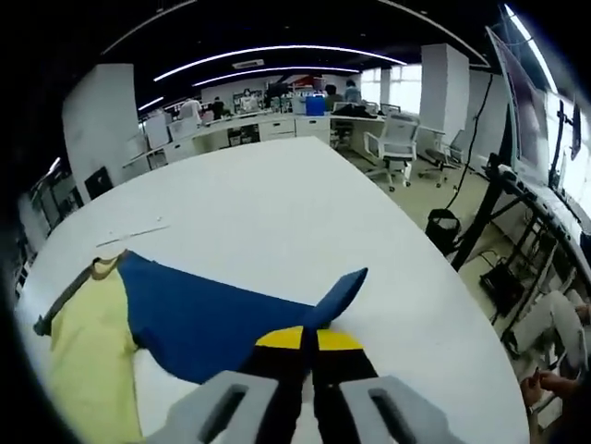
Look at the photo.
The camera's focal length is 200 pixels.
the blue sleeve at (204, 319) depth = 0.2 m.
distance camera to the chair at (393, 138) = 1.8 m.
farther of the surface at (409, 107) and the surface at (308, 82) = The surface at (308, 82).
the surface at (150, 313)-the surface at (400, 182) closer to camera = The surface at (150, 313).
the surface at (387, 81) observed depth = 3.8 m.
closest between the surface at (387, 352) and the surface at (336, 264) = The surface at (387, 352).
